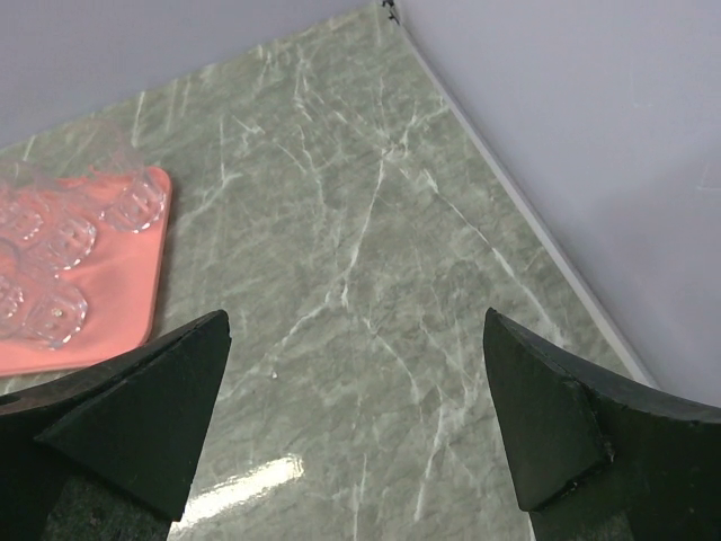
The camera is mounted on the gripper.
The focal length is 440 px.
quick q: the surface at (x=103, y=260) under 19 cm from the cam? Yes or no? no
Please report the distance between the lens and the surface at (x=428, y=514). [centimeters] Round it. 32
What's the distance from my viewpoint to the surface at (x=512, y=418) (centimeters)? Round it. 12
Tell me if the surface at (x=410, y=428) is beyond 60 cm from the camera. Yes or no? no
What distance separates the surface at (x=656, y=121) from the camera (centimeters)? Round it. 25
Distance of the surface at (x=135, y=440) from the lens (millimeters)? 92
